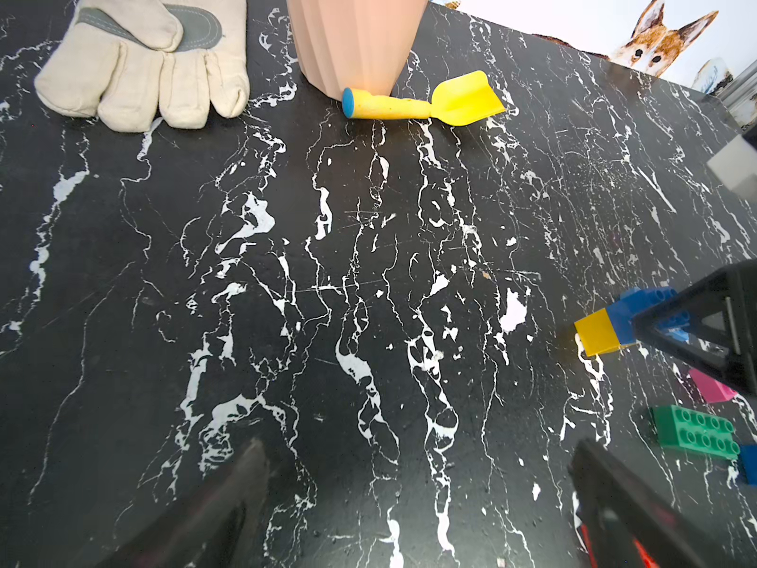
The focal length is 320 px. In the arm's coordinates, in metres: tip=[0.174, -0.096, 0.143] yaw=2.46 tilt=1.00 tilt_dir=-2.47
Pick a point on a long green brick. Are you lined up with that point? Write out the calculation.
Long green brick: at (691, 430)
Where the gripper would land if lowered vertically: (356, 459)
Gap right in the image: about 0.283 m
Gap up in the image: about 0.021 m
Image right, in the arm's axes = (cos(yaw), sin(yaw)) = (cos(2.46), sin(2.46)) = (-0.777, 0.630)
Image up, in the arm's axes = (-sin(yaw), cos(yaw)) = (-0.630, -0.777)
Move = gap right * image right + gap up * image up = 0.283 * (-0.777, 0.630) + 0.021 * (-0.630, -0.777) = (-0.233, 0.162) m
Target = tip + move = (0.174, -0.096) + (-0.233, 0.162) = (-0.059, 0.066) m
Length of the move = sqrt((-0.233)^2 + 0.162^2) = 0.284 m
Lined up (within 0.02 m)? 0.284 >= 0.02, so no
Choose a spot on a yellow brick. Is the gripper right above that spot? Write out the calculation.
Yellow brick: at (594, 328)
Where the gripper would land if lowered vertically: (356, 459)
Gap right in the image: about 0.199 m
Gap up in the image: about 0.097 m
Image right, in the arm's axes = (cos(yaw), sin(yaw)) = (cos(2.46), sin(2.46)) = (-0.777, 0.630)
Image up, in the arm's axes = (-sin(yaw), cos(yaw)) = (-0.630, -0.777)
Move = gap right * image right + gap up * image up = 0.199 * (-0.777, 0.630) + 0.097 * (-0.630, -0.777) = (-0.216, 0.050) m
Target = tip + move = (0.174, -0.096) + (-0.216, 0.050) = (-0.042, -0.046) m
Length of the move = sqrt((-0.216)^2 + 0.050^2) = 0.222 m
Lined up (within 0.02 m)? 0.222 >= 0.02, so no
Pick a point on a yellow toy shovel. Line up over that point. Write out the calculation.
Yellow toy shovel: at (464, 99)
Where the gripper would land if lowered vertically: (356, 459)
Gap right in the image: about 0.093 m
Gap up in the image: about 0.364 m
Image right, in the arm's axes = (cos(yaw), sin(yaw)) = (cos(2.46), sin(2.46)) = (-0.777, 0.630)
Image up, in the arm's axes = (-sin(yaw), cos(yaw)) = (-0.630, -0.777)
Move = gap right * image right + gap up * image up = 0.093 * (-0.777, 0.630) + 0.364 * (-0.630, -0.777) = (-0.302, -0.224) m
Target = tip + move = (0.174, -0.096) + (-0.302, -0.224) = (-0.128, -0.320) m
Length of the move = sqrt((-0.302)^2 + (-0.224)^2) = 0.376 m
Lined up before moving (within 0.02 m)? 0.376 >= 0.02, so no
